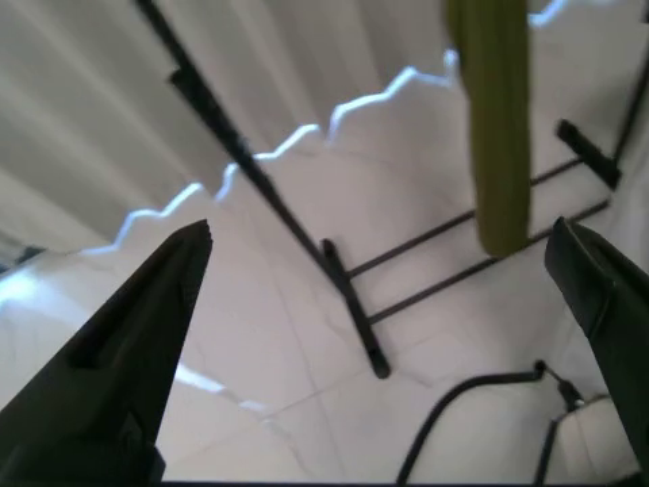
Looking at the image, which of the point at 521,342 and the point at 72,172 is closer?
the point at 521,342

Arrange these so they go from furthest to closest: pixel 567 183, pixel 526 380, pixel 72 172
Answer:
1. pixel 72 172
2. pixel 567 183
3. pixel 526 380

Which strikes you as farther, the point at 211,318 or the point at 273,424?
the point at 211,318

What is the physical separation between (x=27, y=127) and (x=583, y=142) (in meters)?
1.452

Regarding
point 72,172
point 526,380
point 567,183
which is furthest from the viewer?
point 72,172

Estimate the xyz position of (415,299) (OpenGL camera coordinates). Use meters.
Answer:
(0.230, -0.141, -1.094)

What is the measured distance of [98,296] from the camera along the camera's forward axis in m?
1.433

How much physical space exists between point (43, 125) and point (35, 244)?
0.486 m

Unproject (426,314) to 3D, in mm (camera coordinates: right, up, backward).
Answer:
(253, -175, -1072)

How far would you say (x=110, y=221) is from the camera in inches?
58.68

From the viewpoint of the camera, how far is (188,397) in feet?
3.823

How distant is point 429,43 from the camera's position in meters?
1.334

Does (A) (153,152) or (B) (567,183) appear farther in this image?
(A) (153,152)

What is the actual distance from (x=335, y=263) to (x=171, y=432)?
0.604 m

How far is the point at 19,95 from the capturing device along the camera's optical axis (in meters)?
1.092

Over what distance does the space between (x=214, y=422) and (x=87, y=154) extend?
0.826 m

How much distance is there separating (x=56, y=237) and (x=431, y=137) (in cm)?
124.9

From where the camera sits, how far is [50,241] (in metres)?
1.483

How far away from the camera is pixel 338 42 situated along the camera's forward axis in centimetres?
129.3

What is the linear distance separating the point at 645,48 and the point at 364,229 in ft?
3.215

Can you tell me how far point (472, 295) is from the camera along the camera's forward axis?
1057 millimetres

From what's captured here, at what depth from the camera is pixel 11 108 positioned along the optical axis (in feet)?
3.679

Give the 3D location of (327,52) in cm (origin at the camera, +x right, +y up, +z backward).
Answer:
(1.2, 56.7, -130.5)
